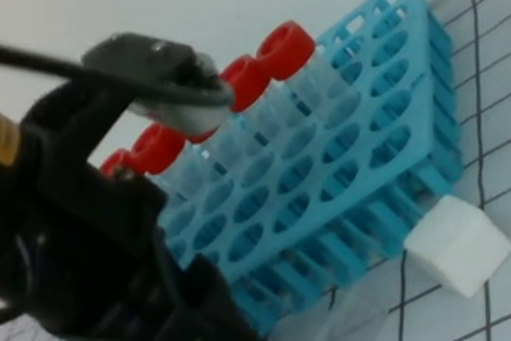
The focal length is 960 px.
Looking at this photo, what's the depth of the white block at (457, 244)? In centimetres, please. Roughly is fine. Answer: 41 cm
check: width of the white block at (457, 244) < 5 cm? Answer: yes
